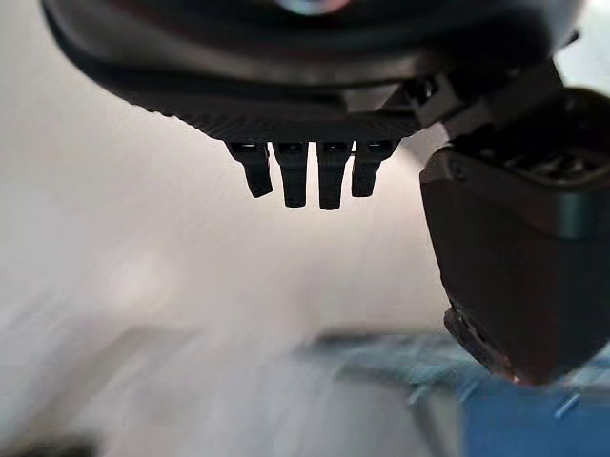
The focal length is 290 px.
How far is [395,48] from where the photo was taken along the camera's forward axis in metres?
0.046

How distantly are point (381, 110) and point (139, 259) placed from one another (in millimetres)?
554

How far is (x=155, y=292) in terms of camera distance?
1.642 ft

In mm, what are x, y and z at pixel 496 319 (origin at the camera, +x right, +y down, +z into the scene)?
(43, 19, 71)

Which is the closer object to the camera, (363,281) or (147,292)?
(147,292)

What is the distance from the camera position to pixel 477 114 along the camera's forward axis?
55 millimetres

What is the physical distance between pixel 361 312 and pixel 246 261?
0.985 ft

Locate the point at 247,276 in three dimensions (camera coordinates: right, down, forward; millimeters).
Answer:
(-147, 74, 585)

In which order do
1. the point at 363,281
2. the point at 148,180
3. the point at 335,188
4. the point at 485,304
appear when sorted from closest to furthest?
the point at 485,304 < the point at 335,188 < the point at 148,180 < the point at 363,281

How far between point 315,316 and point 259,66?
612mm

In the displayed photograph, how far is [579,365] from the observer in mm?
63

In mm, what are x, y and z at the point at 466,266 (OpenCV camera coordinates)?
(36, 6, 72)

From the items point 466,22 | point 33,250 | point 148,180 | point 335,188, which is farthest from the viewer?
point 148,180

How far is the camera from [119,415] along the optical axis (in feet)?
1.395

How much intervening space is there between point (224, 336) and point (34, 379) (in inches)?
10.33

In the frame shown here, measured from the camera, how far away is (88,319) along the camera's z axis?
45.3 centimetres

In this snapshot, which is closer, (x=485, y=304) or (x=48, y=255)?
(x=485, y=304)

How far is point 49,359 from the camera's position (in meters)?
0.418

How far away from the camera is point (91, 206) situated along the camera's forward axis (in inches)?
19.76

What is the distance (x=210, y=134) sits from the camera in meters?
0.083

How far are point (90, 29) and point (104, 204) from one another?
0.586m

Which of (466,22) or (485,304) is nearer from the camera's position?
(466,22)

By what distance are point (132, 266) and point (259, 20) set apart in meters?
0.561
